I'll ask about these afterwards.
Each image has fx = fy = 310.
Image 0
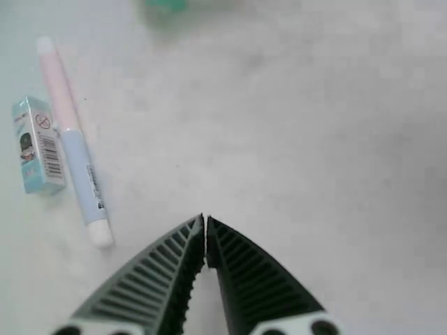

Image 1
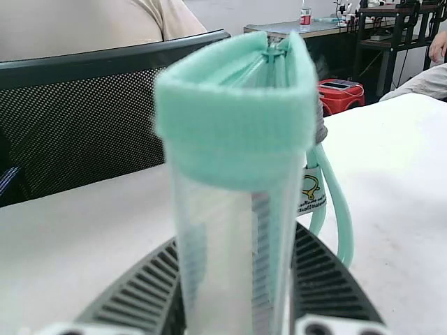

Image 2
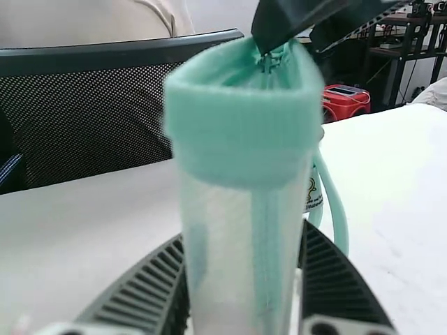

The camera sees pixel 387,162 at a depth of 45 cm.
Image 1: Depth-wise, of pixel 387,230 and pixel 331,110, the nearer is pixel 387,230.
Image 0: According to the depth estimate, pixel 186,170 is 17 cm from the camera.
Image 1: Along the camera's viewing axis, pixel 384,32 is 190 cm out.
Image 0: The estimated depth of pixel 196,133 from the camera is 17 cm.
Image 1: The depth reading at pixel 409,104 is 62 cm.
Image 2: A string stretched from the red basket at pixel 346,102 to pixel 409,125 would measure 126 cm.
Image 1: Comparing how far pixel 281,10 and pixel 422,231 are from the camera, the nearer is pixel 422,231.
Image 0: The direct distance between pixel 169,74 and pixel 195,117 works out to 3 cm.
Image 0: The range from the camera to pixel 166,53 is 18 cm.
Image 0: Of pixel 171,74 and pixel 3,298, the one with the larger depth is pixel 3,298.
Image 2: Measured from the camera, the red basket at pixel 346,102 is 174 cm away.
